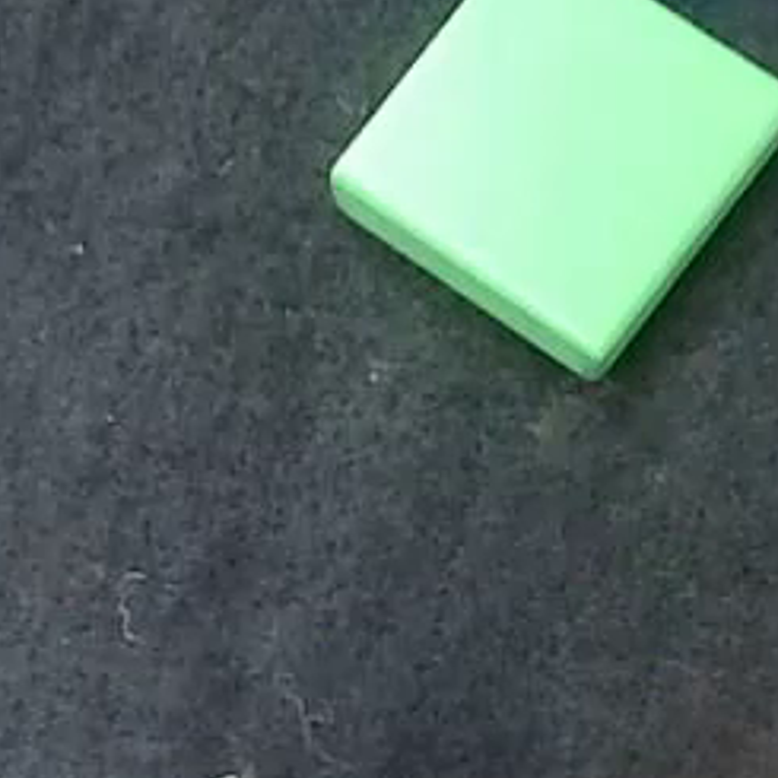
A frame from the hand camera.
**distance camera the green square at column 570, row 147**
Roughly 15.1 centimeters

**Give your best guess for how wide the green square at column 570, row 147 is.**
Roughly 3.6 centimeters

